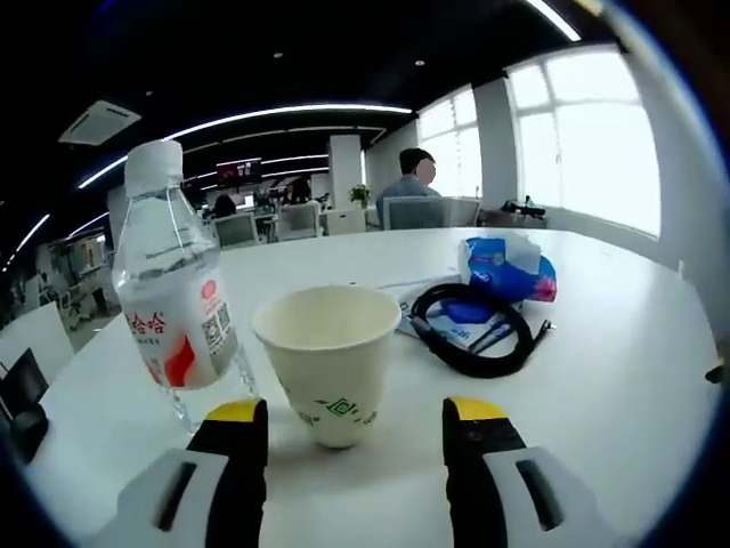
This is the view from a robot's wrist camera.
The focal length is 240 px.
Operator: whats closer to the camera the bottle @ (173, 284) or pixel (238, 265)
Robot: I'd say the bottle @ (173, 284).
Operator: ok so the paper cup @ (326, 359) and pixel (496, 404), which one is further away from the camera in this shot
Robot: Pixel (496, 404) is the farther one.
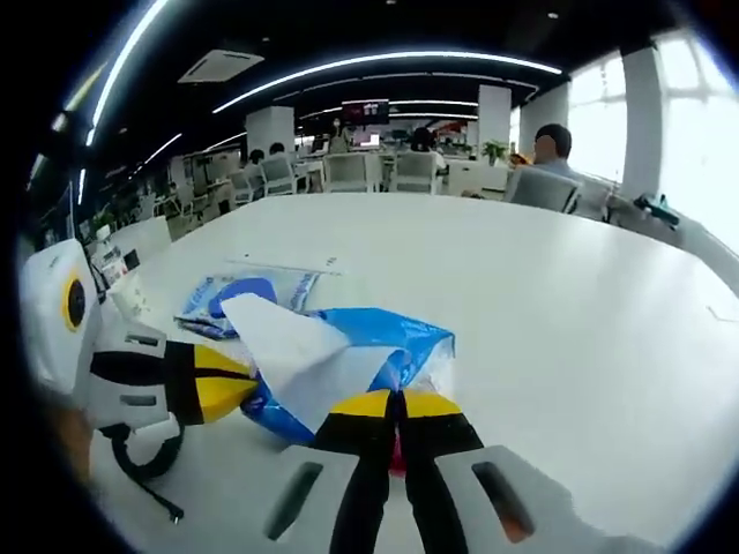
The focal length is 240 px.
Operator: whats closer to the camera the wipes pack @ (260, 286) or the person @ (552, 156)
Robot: I'd say the wipes pack.
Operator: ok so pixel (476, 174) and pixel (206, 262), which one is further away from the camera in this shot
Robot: Pixel (476, 174) is the farther one.
